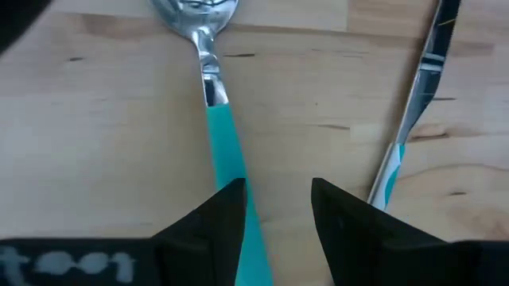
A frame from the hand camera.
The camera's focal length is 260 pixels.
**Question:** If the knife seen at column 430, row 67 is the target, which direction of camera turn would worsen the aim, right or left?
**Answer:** Left

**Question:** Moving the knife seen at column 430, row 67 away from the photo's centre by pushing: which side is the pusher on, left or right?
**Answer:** Left

